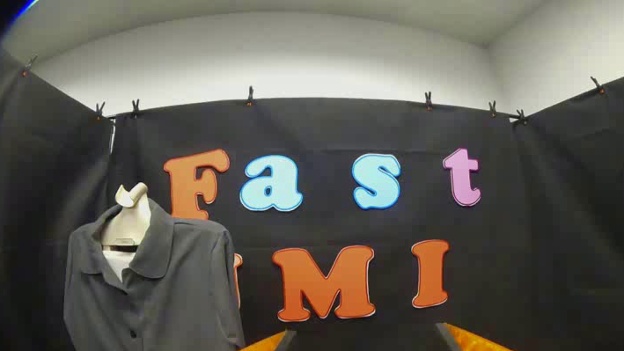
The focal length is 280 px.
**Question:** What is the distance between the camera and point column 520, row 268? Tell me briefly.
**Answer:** The camera depth at point column 520, row 268 is 38.3 inches.

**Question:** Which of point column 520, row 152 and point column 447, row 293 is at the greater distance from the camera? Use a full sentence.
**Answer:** Between point column 447, row 293 and point column 520, row 152, the one that lies farther from the camera is point column 520, row 152.

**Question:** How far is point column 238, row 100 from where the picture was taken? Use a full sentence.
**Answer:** Along the camera's viewing axis, point column 238, row 100 is 47.4 inches out.

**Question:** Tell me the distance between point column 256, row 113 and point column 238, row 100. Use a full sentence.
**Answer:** The estimated distance from point column 238, row 100 to point column 256, row 113 is 4.9 inches.

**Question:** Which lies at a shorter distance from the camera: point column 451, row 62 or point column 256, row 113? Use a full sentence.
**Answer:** Between point column 451, row 62 and point column 256, row 113, the one closer to the camera is point column 256, row 113.

